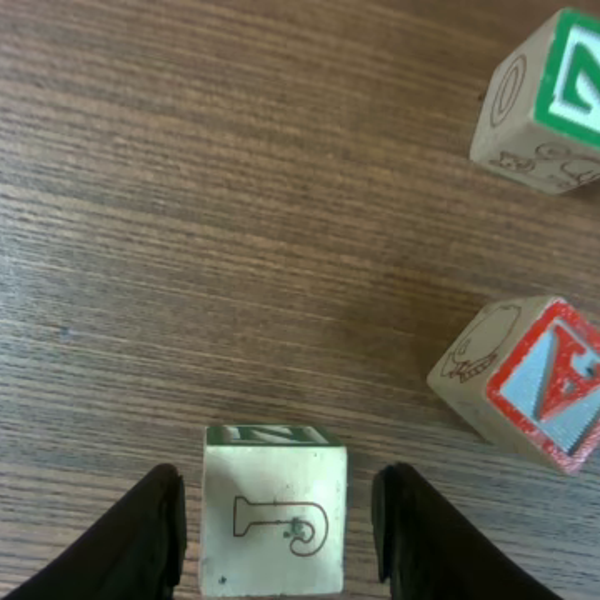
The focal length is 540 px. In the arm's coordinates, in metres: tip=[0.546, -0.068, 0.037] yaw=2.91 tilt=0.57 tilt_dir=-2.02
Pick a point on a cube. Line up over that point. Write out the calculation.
Cube: at (274, 482)
Going straight down, the gripper lands at: (273, 473)
Offset right in the image ~ 0.000 m
Offset up in the image ~ -0.002 m
Image right, in the arm's axes = (cos(yaw), sin(yaw)) = (cos(2.91), sin(2.91)) = (-0.973, 0.230)
Image up, in the arm's axes = (-sin(yaw), cos(yaw)) = (-0.230, -0.973)
Move = offset right * image right + offset up * image up = 0.000 * (-0.973, 0.230) + (-0.002) * (-0.230, -0.973) = (0.000, 0.002) m
Target = tip + move = (0.546, -0.068) + (0.000, 0.002) = (0.546, -0.066) m
Distance to move = sqrt(0.000**2 + 0.002**2) = 0.002 m
Lined up already (within 0.02 m)? 0.002 < 0.02, so yes
